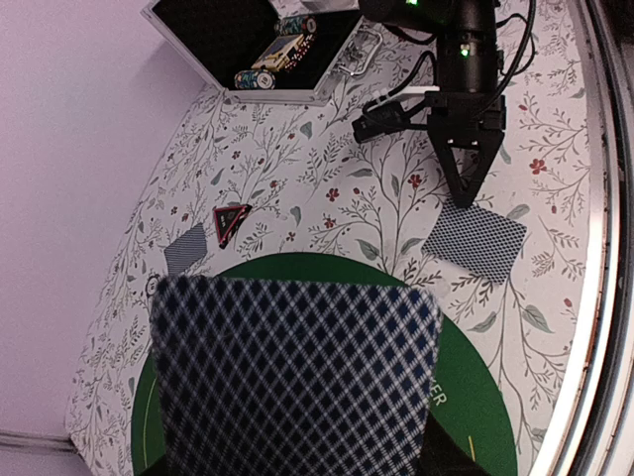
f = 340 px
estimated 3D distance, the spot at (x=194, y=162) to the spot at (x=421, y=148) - 39 cm.
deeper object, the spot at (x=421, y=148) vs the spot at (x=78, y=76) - The spot at (x=78, y=76).
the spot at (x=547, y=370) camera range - 21 cm.
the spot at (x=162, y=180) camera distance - 59 cm.
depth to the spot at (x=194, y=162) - 56 cm.
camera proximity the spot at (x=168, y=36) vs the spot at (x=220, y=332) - The spot at (x=220, y=332).
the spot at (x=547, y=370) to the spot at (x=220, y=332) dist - 27 cm.
